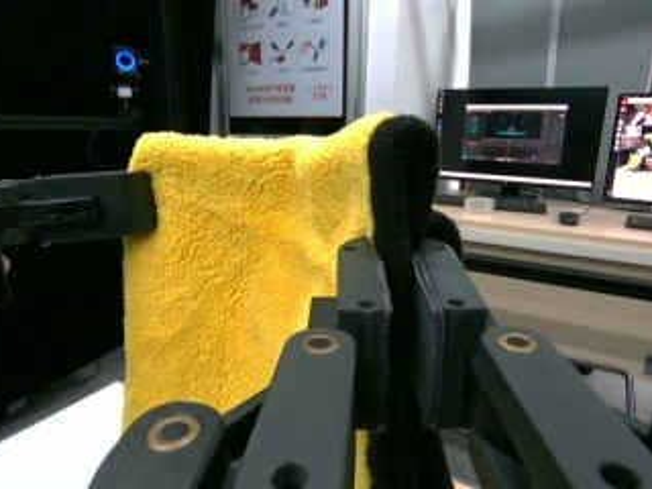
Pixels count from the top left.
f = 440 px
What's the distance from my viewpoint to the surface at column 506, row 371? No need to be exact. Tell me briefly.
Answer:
The surface at column 506, row 371 sits about 60mm away.
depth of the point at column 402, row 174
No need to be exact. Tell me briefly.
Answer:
It's 95mm away.
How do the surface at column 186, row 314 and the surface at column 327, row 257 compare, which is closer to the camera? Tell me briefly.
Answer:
The surface at column 327, row 257, I think.
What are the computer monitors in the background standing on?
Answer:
A long desk
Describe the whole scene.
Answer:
A dark gripper in the foreground pinches a fuzzy yellow and black cloth, while another dark gripper holds the cloth at the left. Behind it are a desk with computer monitors and a poster with small pictures and red writing. The far left of the view is mostly dark, with a glowing blue ring of light.
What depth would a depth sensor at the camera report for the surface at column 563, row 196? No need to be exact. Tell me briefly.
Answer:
1696mm.
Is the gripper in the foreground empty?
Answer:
No, it is holding a piece of cloth.
